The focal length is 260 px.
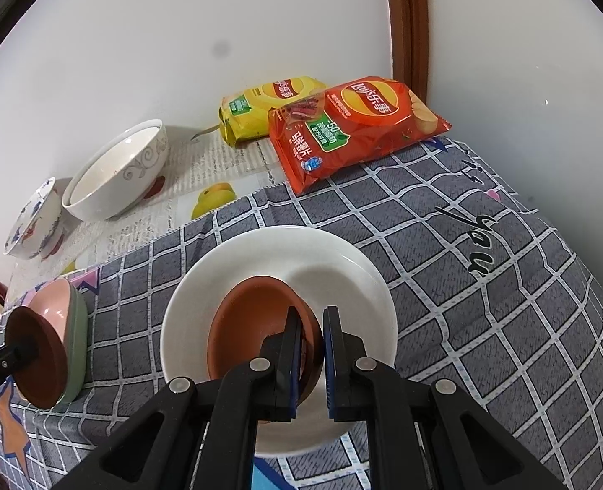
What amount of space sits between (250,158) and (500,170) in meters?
0.39

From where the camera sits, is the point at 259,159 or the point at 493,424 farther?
the point at 259,159

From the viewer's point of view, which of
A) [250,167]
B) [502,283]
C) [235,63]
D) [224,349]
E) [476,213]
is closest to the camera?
[224,349]

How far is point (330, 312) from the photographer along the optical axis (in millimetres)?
111

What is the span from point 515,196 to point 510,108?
142mm

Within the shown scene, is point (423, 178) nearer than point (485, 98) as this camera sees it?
Yes

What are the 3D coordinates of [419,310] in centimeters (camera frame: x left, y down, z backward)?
(-7.7, 4.3, -15.3)

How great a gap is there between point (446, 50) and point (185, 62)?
0.44 meters

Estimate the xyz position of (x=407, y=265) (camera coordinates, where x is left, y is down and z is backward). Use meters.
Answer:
(-0.078, 0.015, -0.180)

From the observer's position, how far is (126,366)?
0.17 m

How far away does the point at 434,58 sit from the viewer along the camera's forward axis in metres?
0.34

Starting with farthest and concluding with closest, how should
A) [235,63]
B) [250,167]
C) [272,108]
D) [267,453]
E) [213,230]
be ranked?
[235,63] → [250,167] → [272,108] → [213,230] → [267,453]

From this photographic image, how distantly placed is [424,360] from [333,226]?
0.13 metres

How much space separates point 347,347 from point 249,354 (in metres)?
0.06

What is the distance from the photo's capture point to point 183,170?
0.33m

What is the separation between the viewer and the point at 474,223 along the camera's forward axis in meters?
0.18

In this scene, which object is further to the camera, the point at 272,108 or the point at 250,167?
the point at 250,167

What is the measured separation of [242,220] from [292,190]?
2.29 inches

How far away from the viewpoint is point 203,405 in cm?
6.2

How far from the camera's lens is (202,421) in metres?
0.06

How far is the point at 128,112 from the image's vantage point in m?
0.33

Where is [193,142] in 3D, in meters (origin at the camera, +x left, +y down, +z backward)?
(0.181, -0.170, -0.380)

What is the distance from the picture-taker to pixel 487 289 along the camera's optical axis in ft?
0.48
